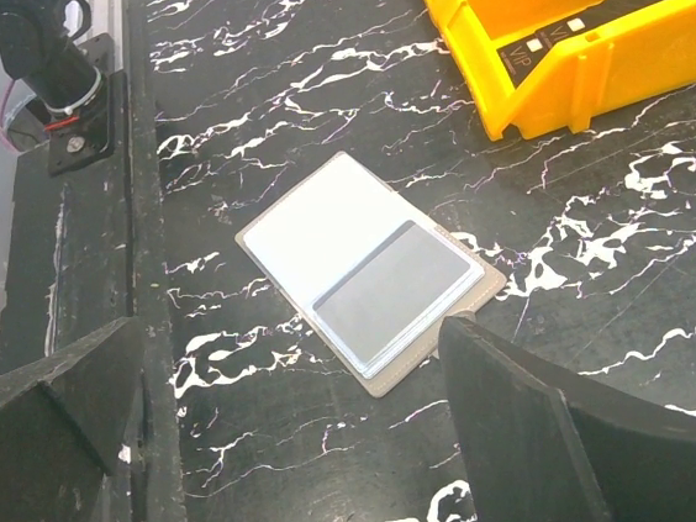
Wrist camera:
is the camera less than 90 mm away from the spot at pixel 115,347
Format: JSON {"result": false}
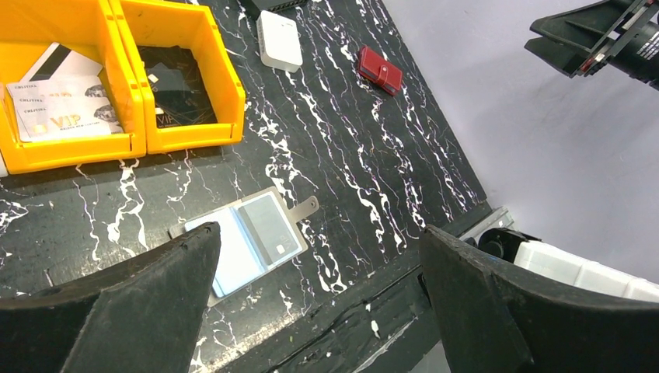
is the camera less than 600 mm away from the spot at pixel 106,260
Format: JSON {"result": true}
